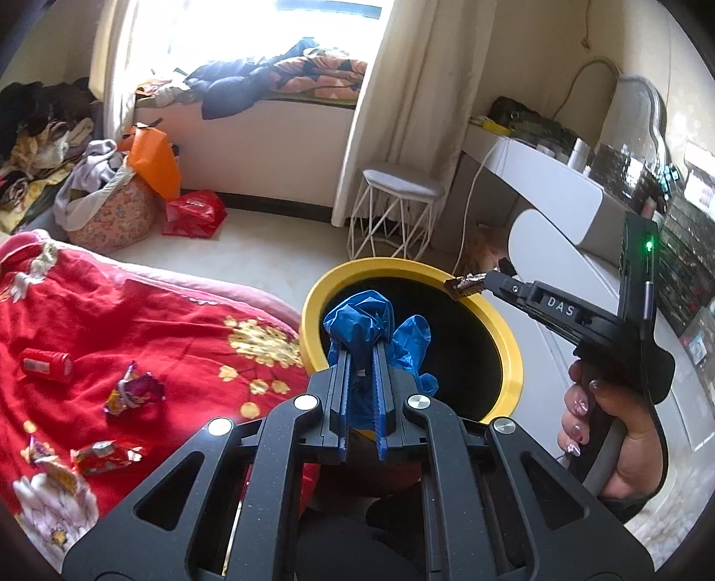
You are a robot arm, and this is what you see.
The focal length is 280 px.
Prompt: Which is closer: the yellow-rimmed bin near 514,358, the red quilt near 179,322?
Options: the red quilt | the yellow-rimmed bin
Response: the red quilt

Prompt: Which sits in front relative to the camera, the surface at 344,351 or the surface at 518,219?
Options: the surface at 344,351 | the surface at 518,219
Response: the surface at 344,351

Prompt: What's the camera depth reading for the crumpled blue glove near 362,322?
Options: 0.12 m | 0.49 m | 0.24 m | 1.00 m
Response: 0.12 m

